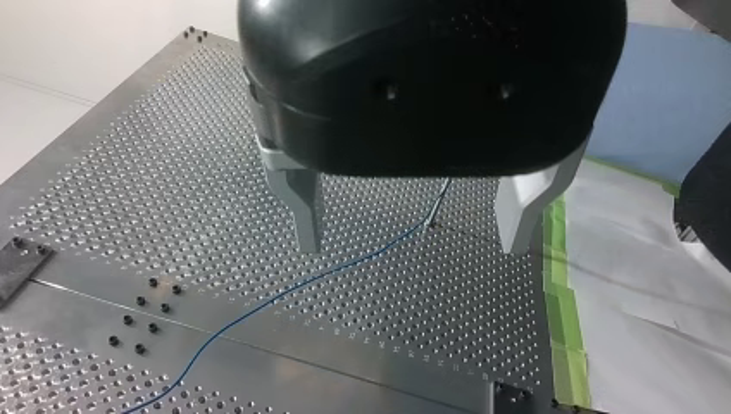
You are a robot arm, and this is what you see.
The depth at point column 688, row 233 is 107.6 cm.
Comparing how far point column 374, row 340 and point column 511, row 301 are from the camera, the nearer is point column 374, row 340.
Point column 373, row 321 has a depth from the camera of 69.9 cm.
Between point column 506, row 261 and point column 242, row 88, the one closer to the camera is point column 506, row 261.
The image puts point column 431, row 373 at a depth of 66.3 cm.
